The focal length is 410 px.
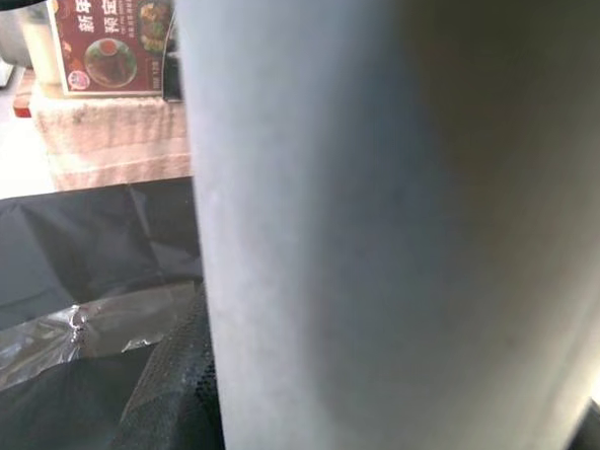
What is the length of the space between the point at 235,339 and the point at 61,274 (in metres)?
0.359

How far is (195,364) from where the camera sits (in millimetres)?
66

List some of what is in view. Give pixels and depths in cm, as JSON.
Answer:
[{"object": "leg", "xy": [391, 219], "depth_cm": 4.9}]

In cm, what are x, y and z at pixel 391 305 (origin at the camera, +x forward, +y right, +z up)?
(5.2, 1.2, -1.0)

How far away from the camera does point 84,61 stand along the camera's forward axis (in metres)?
0.516

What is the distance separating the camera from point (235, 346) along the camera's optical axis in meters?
0.064

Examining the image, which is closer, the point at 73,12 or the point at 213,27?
the point at 213,27

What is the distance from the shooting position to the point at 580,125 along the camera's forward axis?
4.4cm

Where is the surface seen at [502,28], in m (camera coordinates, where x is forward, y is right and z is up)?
(0.041, 0.021, 0.020)

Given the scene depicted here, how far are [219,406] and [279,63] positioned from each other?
0.054 metres

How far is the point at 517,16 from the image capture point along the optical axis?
40mm

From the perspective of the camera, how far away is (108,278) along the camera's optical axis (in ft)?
1.205

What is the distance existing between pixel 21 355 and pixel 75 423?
72 mm

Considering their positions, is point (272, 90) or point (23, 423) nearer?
point (272, 90)

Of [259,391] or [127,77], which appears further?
[127,77]

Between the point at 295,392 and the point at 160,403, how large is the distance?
0.020 meters

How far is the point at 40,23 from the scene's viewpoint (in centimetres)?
48.7

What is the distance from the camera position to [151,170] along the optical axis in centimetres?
60.7
